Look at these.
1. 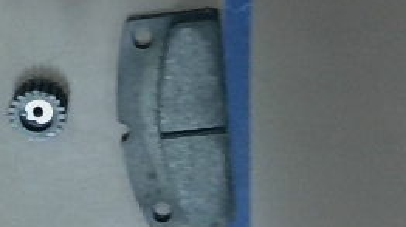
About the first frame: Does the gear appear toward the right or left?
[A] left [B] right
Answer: A
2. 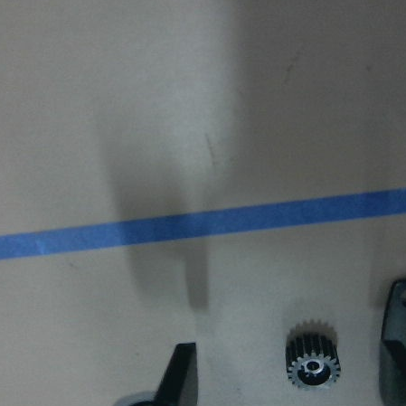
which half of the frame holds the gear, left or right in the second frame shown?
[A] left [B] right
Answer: B
